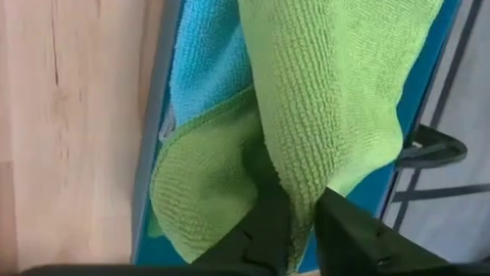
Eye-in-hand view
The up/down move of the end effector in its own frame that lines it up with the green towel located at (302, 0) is 2.4 in up.
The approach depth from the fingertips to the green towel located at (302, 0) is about 0.3 in.
